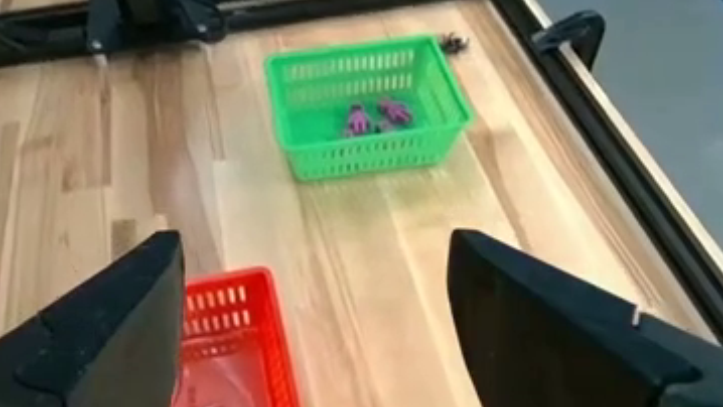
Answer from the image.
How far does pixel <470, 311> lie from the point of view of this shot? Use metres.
0.100

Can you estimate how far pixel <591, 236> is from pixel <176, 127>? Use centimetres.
35.6

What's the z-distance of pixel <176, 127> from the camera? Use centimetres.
57.7

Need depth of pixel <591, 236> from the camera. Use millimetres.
529

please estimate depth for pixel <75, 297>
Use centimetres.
7.6

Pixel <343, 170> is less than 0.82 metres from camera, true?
Yes.

